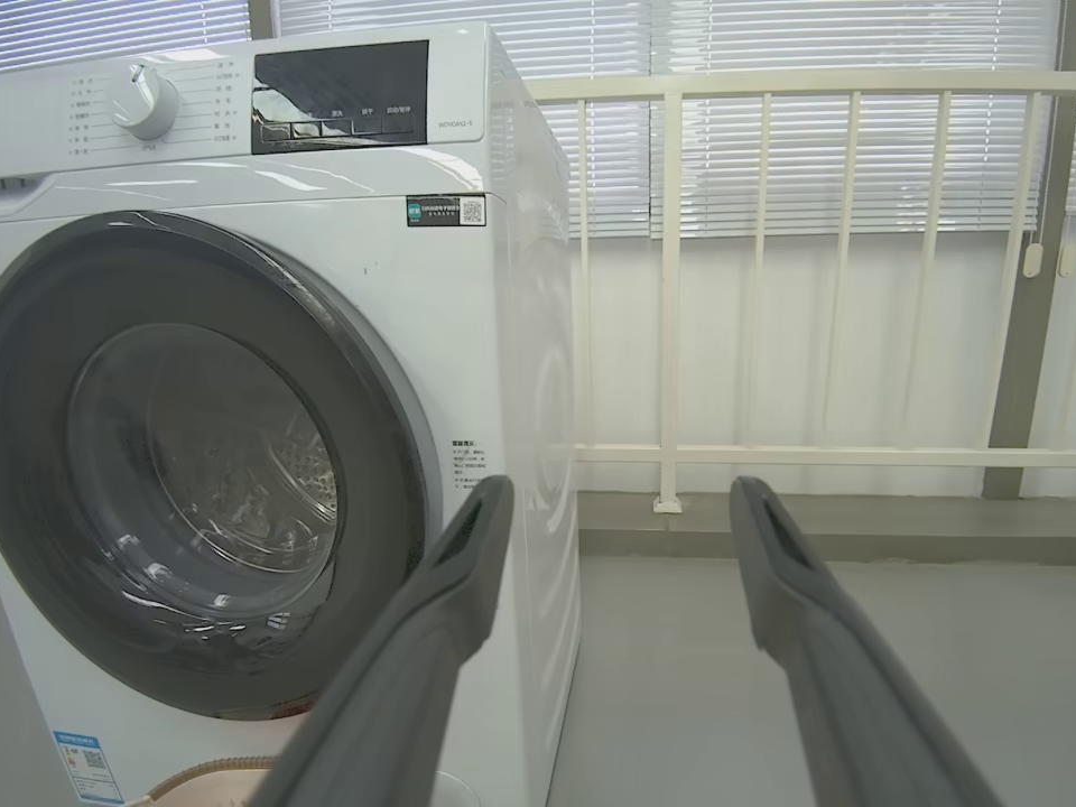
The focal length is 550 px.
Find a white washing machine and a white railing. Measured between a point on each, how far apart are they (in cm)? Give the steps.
White washing machine: at (233, 242), depth ≈ 42.2 cm
White railing: at (1070, 82), depth ≈ 98.1 cm
Difference in the image plane ≈ 126.9 cm
Depth difference = 98.1 - 42.2 = 55.9 cm
Straight-line distance = sqrt(difference in the image plane^2 + depth difference^2) = sqrt(126.9^2 + 55.9^2) = 138.7 cm
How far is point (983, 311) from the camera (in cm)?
125.0
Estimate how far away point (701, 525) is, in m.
1.256
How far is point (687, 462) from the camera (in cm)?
126.7
